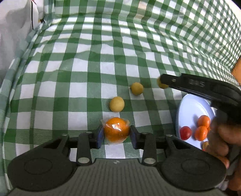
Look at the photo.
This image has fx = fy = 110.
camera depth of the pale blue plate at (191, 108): 25.7 cm.
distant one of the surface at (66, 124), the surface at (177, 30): The surface at (177, 30).
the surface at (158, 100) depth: 24.8 cm.
